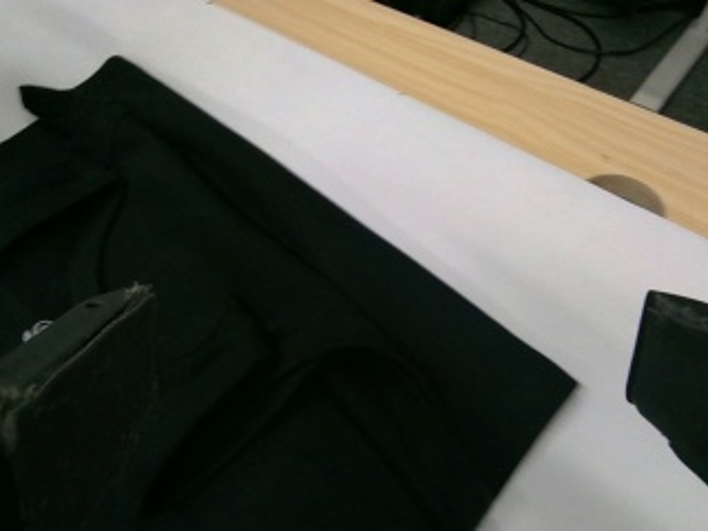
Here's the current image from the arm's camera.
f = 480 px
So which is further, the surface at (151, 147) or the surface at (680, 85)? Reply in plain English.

From the camera's viewpoint, the farther of the surface at (151, 147) and the surface at (680, 85) is the surface at (680, 85).

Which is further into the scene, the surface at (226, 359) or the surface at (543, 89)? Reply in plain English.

In this photo, of the surface at (226, 359) and the surface at (543, 89), the more distant one is the surface at (543, 89).

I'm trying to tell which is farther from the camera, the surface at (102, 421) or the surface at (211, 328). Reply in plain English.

Checking the surface at (102, 421) against the surface at (211, 328), the farther from the camera turns out to be the surface at (211, 328).

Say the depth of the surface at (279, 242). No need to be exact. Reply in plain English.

The estimated depth of the surface at (279, 242) from the camera is 26 cm.

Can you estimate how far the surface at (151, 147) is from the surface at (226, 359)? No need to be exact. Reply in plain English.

Straight-line distance, the surface at (226, 359) to the surface at (151, 147): 15 cm.

